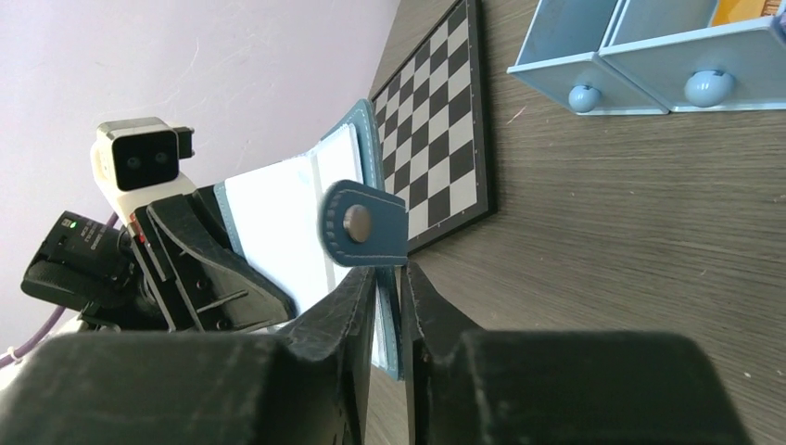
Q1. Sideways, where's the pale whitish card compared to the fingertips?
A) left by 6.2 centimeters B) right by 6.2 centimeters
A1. A) left by 6.2 centimeters

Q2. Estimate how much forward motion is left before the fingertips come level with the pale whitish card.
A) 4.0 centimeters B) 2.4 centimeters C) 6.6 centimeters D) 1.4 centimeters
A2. C) 6.6 centimeters

